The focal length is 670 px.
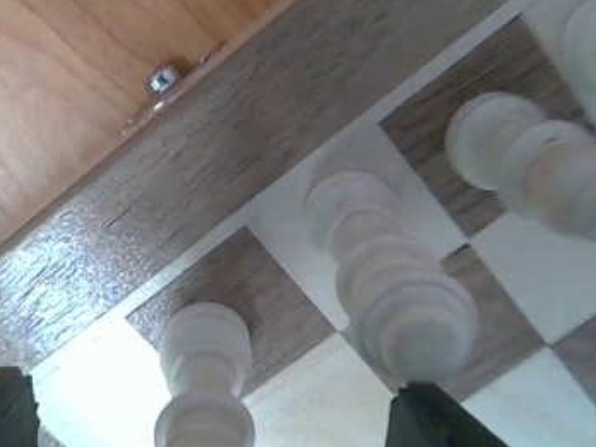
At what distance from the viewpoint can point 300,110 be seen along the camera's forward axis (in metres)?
0.121

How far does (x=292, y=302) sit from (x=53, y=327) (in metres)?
0.048

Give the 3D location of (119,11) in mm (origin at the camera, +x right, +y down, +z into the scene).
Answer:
(-37, -44, 133)

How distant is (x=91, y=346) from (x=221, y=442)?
5.2cm

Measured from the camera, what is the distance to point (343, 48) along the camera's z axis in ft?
0.387

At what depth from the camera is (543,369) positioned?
0.147m

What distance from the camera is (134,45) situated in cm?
13.6

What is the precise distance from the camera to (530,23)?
12.0 centimetres

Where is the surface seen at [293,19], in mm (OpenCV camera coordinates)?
(-1, -35, 115)

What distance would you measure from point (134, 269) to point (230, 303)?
2.0 centimetres

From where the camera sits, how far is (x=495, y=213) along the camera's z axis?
13.3 cm

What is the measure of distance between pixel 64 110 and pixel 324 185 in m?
0.060

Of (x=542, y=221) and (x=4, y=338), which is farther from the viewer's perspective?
(x=4, y=338)

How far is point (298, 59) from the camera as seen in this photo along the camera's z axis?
4.63 inches

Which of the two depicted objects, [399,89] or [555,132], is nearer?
[555,132]

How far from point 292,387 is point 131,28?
0.268ft

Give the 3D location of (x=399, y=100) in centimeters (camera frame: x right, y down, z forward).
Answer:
(1.8, -2.2, 12.3)

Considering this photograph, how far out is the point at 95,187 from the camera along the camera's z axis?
0.121 m

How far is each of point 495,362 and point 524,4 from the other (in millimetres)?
71

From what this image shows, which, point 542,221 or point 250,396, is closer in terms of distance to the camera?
point 542,221

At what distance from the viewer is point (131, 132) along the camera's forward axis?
125 mm
